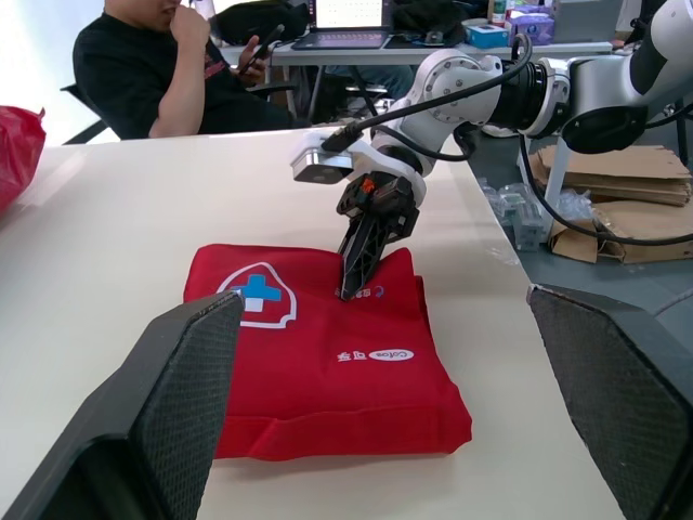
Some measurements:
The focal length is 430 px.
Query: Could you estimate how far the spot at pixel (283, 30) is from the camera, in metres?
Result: 1.226 metres
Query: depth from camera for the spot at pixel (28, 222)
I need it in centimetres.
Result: 50.3 centimetres
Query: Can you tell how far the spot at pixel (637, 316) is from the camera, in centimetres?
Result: 7.1 centimetres
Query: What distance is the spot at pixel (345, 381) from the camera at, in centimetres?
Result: 24.3 centimetres
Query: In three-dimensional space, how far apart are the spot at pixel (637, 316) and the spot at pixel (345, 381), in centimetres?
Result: 18.9 centimetres
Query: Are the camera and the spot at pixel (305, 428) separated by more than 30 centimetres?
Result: nope
